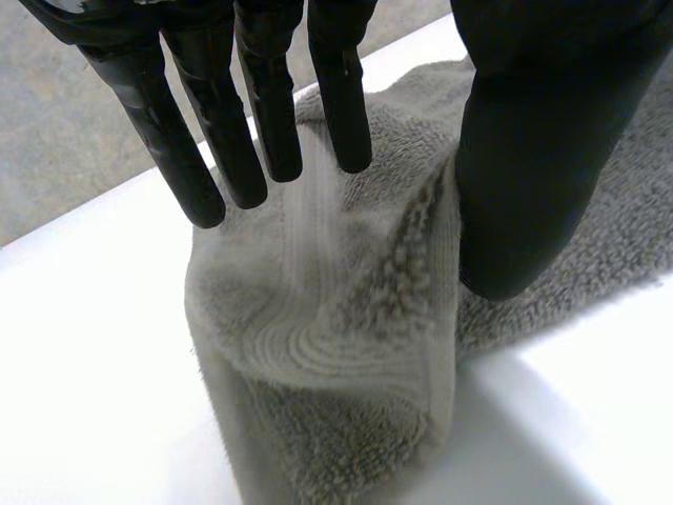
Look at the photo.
What's the camera depth reading for the spot at 15,179? Reply in plain English. -> Approximately 0.560 m.
If you stretched a string from the spot at 46,160 straight to the spot at 15,179, how long would it be? Reply in plain English. -> About 0.049 m apart.
So how far away from us is the spot at 28,58 in this picture? Reply in plain English. -> 0.514 m, roughly.
